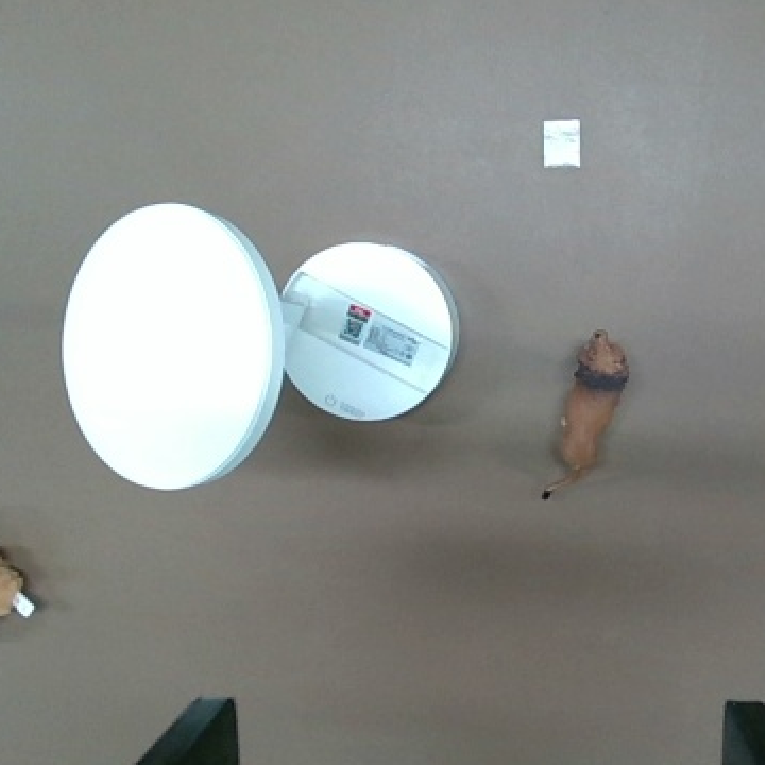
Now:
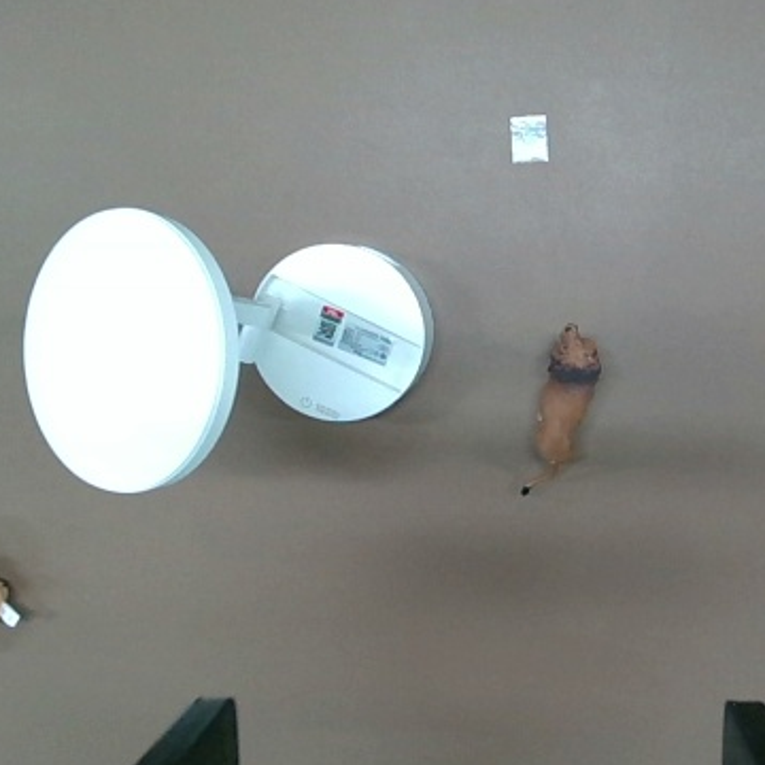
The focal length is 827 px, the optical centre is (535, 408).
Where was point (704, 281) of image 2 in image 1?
[732, 290]
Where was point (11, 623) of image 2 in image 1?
[25, 613]
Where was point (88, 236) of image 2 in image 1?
[132, 231]
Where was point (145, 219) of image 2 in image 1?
[193, 216]
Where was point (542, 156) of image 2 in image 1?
[574, 161]
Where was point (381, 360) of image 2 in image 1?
[407, 360]
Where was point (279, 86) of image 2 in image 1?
[312, 82]
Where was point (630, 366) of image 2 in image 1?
[655, 373]
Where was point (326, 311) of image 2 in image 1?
[353, 309]
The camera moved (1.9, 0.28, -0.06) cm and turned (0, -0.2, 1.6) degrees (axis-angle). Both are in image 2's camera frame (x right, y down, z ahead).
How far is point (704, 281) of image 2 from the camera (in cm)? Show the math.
Same point in image 1: (732, 290)
Lens distortion: small
Without the rotation = (732, 290) rotated by (0, 0.2, -1.6) degrees = (732, 284)
Parallax in x = 732 - 704 = 28 px
Pixels from centre = 732 - 535 = 197 px
Depth = (focal length * move right - pixels from centre * move ahead) / parallax = (827 * 1.9 - 197 * (-0.06)) / 28 = (1571.3 - (-11.82)) / 28 = 1583.12 / 28 = 56.5 cm
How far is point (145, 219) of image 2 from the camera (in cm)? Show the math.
Same point in image 1: (193, 216)
Lens distortion: small
Without the rotation = (193, 216) rotated by (0, 0.2, -1.6) degrees = (191, 226)
Parallax in x = 191 - 145 = 46 px
Pixels from centre = 191 - 535 = -344 px
Depth = (focal length * move right - pixels from centre * move ahead) / parallax = (827 * 1.9 - (-344) * (-0.06)) / 46 = (1571.3 - 20.64) / 46 = 1550.66 / 46 = 33.7 cm
